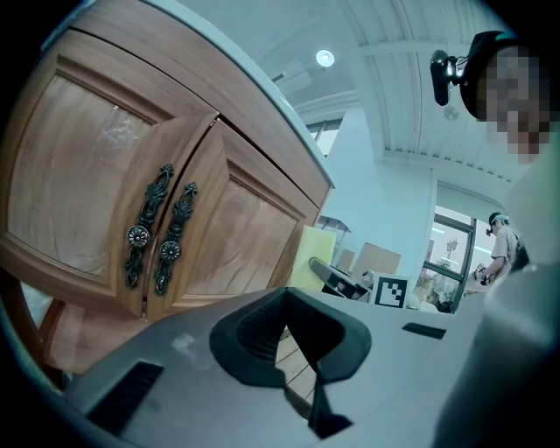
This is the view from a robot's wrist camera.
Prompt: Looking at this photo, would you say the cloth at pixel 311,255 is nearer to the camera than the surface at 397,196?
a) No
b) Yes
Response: b)

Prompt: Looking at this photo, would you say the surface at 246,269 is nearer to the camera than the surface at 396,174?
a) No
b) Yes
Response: b)

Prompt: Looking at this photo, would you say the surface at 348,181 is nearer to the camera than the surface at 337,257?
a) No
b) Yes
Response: a)

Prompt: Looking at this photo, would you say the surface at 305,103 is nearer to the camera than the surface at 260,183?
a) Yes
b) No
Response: b)

